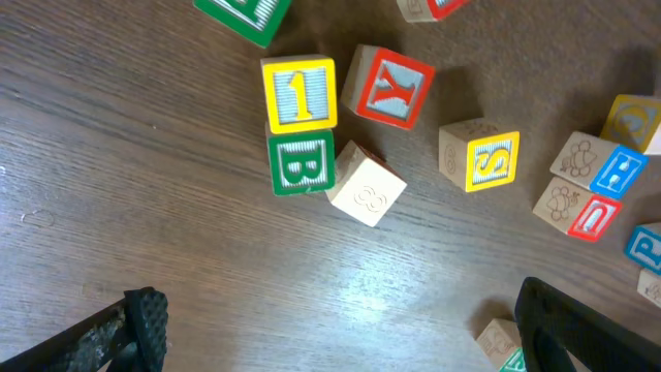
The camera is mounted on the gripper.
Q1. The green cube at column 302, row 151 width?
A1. around 1.2 inches

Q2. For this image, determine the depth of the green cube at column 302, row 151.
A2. around 6.1 inches

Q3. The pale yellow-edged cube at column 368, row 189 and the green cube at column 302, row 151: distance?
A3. around 1.6 inches

